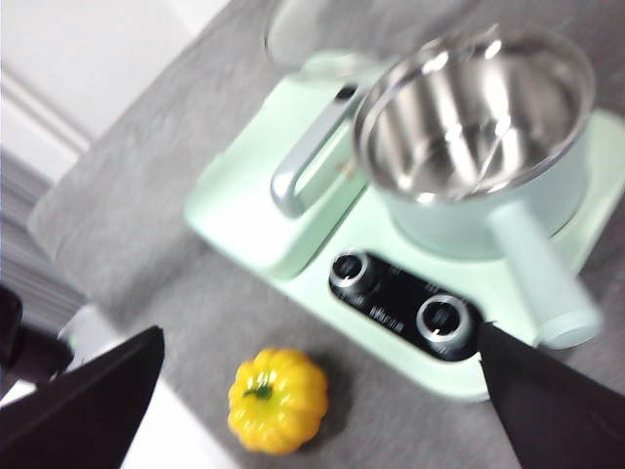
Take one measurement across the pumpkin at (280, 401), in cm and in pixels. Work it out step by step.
Real span ≈ 8.1 cm
Edge pixels: (228, 399), (327, 403)
Apparent span = √((327 - 228)² + (403 - 399)²) = 99 px
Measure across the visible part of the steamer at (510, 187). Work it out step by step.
Real span ≈ 14.2 cm
Edge pixels: (378, 191), (585, 186)
Apparent span = √((585 - 378)² + (191 - 186)²) = 207 px
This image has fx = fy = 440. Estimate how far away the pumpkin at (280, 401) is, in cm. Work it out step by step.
Distance = focal length · real span / apparent span = 440 · 8.1 / 99 = 36.0 cm
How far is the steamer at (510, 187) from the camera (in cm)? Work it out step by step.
Distance = focal length · real span / apparent span = 440 · 14.2 / 207 = 30.2 cm
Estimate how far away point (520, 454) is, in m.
0.102
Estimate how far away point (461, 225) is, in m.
0.288
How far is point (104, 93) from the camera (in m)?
1.449
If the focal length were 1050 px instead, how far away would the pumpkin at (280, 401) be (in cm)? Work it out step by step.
Distance = focal length · real span / apparent span = 1050 · 8.1 / 99 = 85.9 cm
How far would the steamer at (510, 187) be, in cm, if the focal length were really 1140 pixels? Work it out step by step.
Distance = focal length · real span / apparent span = 1140 · 14.2 / 207 = 78.2 cm
